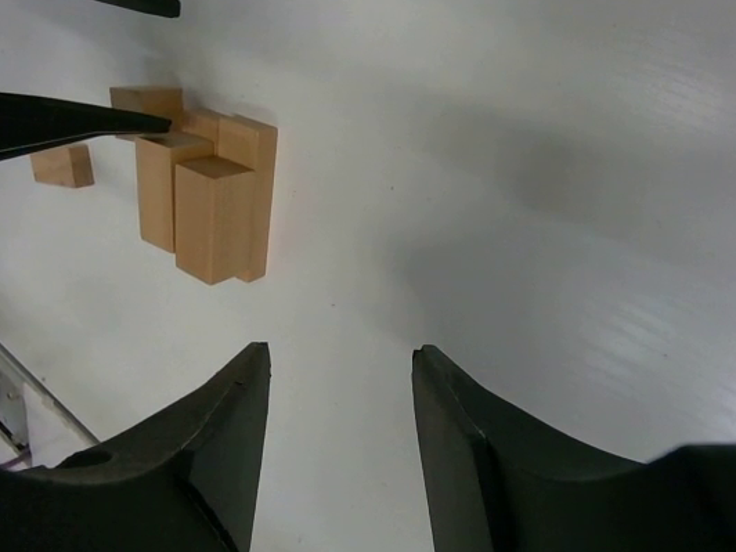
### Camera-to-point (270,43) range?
23 cm

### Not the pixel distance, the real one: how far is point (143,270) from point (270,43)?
17 cm

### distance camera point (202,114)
25 cm

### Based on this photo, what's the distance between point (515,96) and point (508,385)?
11 cm

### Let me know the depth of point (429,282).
22 cm

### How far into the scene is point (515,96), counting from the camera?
18 cm

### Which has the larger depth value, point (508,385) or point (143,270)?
point (143,270)

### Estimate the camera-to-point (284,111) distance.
24 cm

